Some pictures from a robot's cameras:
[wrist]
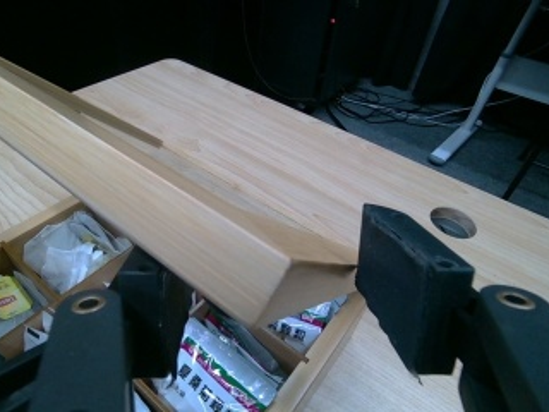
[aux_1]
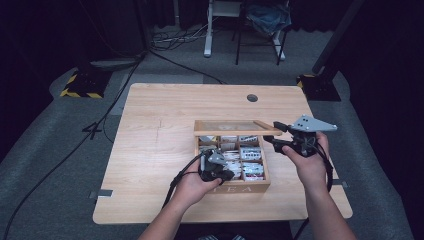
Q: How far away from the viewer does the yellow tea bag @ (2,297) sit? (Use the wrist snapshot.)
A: That's 9.0 inches.
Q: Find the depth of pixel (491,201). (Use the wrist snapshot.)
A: That's 18.5 inches.
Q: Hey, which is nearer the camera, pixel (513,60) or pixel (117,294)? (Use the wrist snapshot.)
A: It looks like pixel (117,294) is nearer.
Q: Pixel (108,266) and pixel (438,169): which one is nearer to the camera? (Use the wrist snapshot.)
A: pixel (108,266)
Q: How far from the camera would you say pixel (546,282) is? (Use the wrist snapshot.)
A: The depth is 15.1 inches.
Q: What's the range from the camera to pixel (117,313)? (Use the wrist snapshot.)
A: Its depth is about 2.5 inches.
